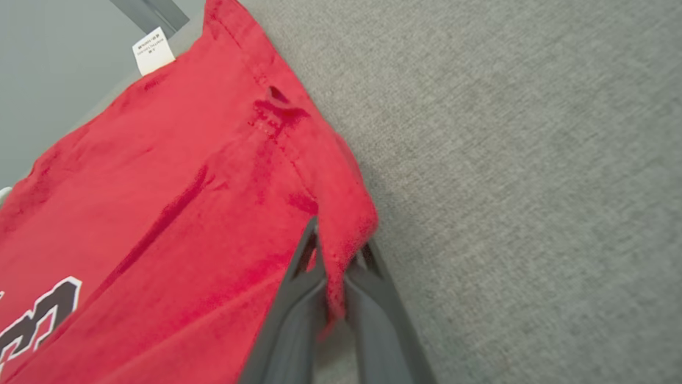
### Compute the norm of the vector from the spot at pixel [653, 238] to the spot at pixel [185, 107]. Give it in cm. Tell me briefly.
Just about 21.6 cm.

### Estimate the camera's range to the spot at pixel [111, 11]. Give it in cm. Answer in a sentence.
The spot at pixel [111, 11] sits about 54.5 cm away.

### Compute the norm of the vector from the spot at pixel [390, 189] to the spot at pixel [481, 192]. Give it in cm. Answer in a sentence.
It comes to 2.8 cm.

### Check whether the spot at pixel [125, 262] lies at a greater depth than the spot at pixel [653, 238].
Yes

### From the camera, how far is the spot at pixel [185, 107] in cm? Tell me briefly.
21.0 cm from the camera.

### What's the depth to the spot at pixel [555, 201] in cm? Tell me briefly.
Depth: 10.0 cm.

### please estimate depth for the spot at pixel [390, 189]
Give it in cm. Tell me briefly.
Depth: 12.2 cm.

